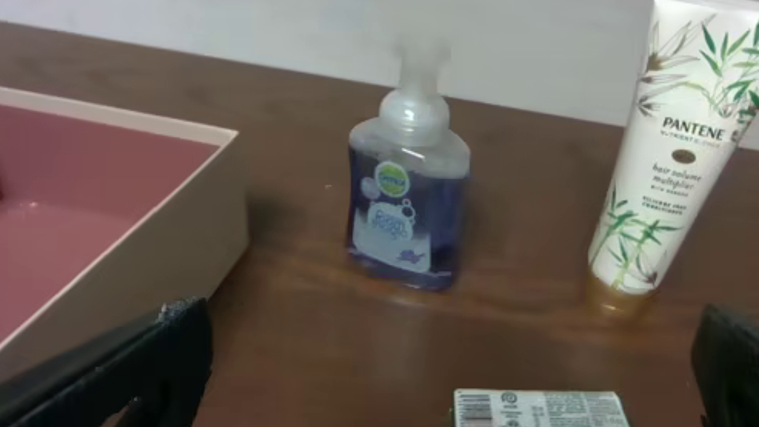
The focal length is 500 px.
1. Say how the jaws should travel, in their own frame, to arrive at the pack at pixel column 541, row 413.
Right 46 millimeters, down 143 millimeters and forward 97 millimeters
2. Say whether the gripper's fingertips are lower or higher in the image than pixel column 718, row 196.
Lower
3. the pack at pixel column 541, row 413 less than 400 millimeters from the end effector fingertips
Yes
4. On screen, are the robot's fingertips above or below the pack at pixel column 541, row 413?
Above
